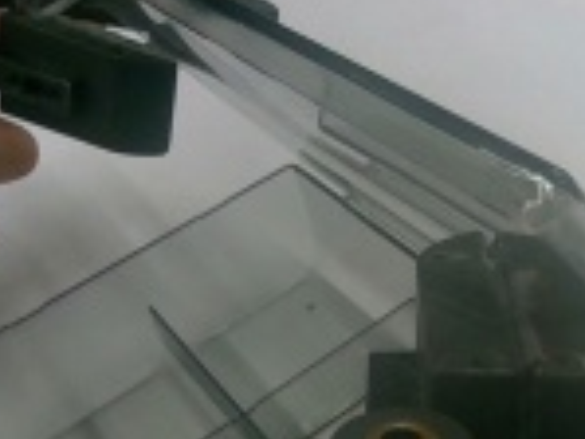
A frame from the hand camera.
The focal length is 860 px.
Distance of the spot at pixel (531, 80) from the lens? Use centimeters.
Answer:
About 36.4 centimeters
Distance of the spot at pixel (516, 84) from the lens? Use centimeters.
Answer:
About 36.5 centimeters
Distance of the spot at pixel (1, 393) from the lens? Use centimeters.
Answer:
About 25.8 centimeters
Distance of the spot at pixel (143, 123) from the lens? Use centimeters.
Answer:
About 20.7 centimeters
